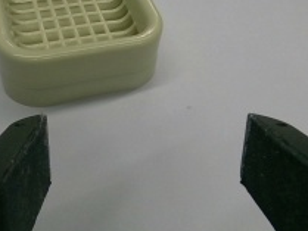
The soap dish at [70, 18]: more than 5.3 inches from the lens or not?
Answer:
yes
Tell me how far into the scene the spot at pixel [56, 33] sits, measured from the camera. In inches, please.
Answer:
6.7 inches
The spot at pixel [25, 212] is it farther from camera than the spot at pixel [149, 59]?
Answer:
no
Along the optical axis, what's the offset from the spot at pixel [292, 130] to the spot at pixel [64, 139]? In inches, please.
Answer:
2.3 inches
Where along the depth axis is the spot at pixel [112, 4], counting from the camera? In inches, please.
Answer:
7.7 inches
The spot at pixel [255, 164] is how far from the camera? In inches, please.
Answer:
3.9 inches
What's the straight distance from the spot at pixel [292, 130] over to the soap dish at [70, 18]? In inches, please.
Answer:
5.3 inches
